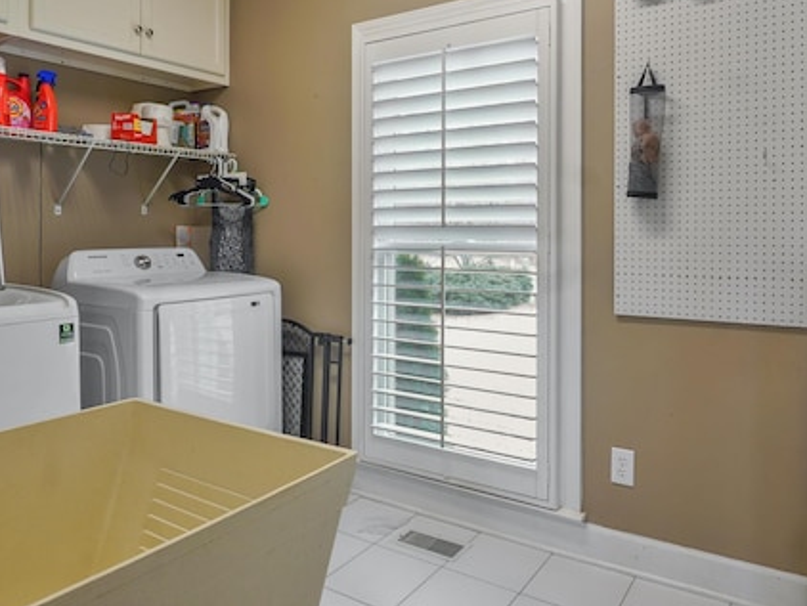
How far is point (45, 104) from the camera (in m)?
2.486
